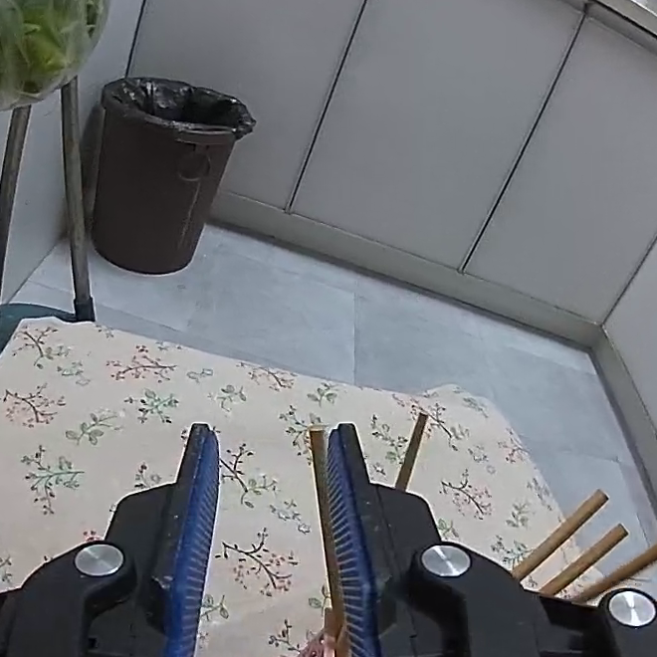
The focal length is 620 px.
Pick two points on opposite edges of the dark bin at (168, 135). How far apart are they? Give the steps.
True size ≈ 36.5 cm
Edges: (166, 272), (179, 81)
Size in the image = √((179 − 166)² + (272 − 81)²) = 191 px
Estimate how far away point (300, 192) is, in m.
1.26
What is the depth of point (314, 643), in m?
0.29
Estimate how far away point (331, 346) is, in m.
1.12
